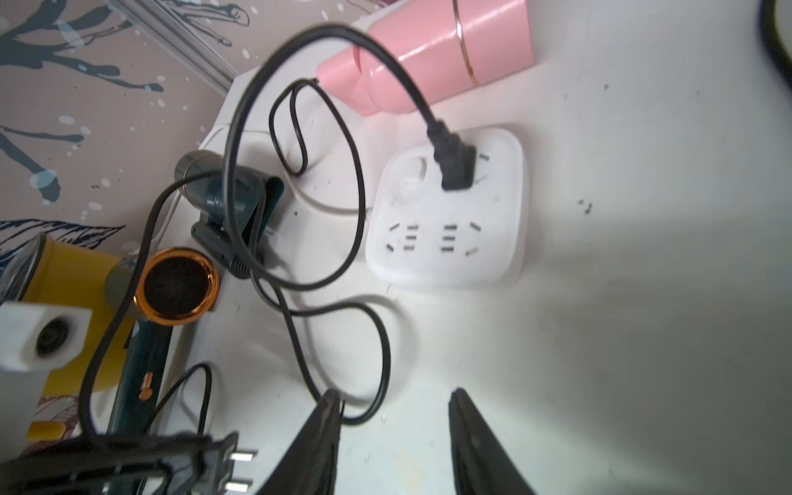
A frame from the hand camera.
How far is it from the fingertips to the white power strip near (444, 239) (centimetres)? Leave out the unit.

9.0

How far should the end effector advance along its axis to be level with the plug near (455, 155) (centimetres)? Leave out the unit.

9.5

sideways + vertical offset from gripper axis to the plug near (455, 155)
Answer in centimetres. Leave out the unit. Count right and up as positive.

3.2, 6.0

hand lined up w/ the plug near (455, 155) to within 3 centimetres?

No

